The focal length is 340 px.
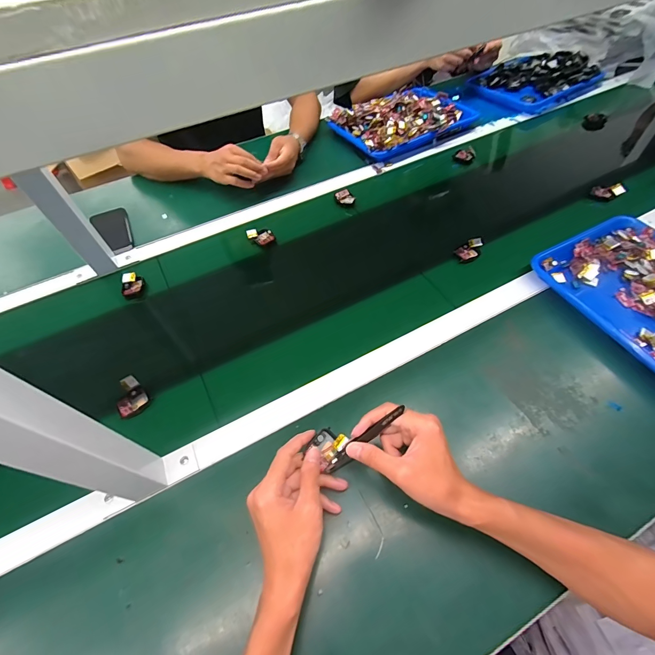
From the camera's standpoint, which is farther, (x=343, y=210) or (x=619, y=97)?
(x=619, y=97)

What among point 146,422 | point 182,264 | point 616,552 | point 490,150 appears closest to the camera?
point 616,552

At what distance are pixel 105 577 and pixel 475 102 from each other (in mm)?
1244

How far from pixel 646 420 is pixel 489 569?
287 millimetres

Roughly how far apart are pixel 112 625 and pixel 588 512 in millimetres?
527

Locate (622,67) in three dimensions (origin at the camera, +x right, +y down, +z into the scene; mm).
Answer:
(879, -775, 1002)

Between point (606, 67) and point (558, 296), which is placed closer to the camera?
point (558, 296)

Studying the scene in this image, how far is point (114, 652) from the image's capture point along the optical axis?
0.335 metres

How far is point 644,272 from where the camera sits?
0.545 meters

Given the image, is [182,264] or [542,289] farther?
[182,264]

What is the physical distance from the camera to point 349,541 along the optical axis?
14.81 inches

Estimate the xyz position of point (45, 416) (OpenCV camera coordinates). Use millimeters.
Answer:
(-219, 69, 261)

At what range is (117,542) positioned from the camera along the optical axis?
38.6 cm

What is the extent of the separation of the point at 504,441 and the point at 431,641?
0.227 metres

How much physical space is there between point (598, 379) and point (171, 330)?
33.84 inches

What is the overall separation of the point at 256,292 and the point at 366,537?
936mm

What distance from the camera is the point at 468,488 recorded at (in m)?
0.339

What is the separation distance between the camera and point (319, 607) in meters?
0.337

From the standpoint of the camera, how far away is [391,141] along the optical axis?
31.56 inches

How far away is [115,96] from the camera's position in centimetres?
23.5

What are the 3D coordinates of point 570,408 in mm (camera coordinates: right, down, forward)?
(324, 108, 448)

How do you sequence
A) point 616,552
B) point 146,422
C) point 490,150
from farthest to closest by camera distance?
1. point 490,150
2. point 146,422
3. point 616,552

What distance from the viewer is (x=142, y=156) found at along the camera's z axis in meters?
0.784
